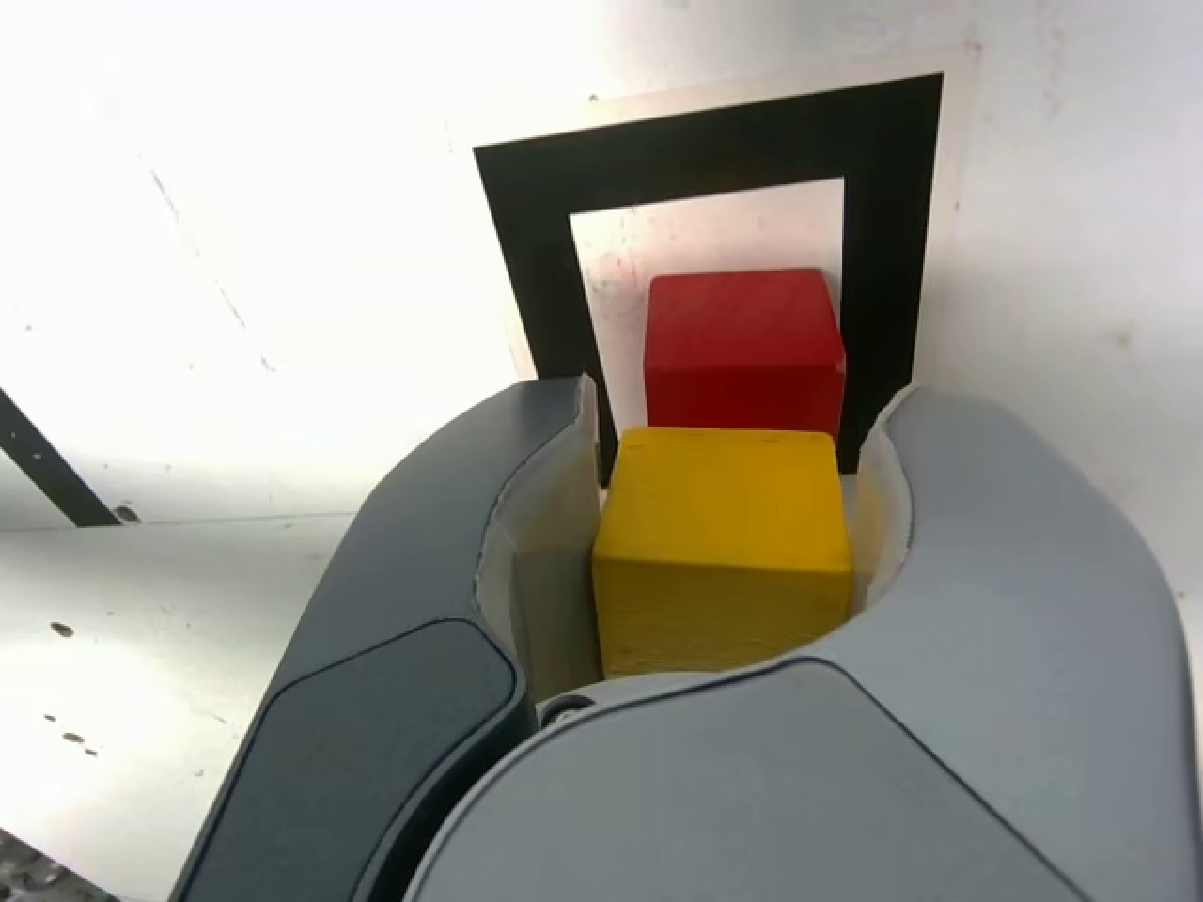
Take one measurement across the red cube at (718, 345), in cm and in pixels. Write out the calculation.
Actual span ≈ 4.1 cm
Edge pixels: (644, 340), (845, 355)
Apparent span = √((845 − 644)² + (355 − 340)²) = 202 px
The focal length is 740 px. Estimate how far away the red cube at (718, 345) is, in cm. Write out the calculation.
Distance from the camera = focal length × actual span / apparent span = 740 × 4.1 / 202 = 15.0 cm
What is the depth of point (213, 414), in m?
0.223
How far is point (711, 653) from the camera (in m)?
0.117
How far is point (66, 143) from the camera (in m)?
0.170
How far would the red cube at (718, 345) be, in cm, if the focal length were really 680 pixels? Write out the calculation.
Distance from the camera = focal length × actual span / apparent span = 680 × 4.1 / 202 = 13.8 cm
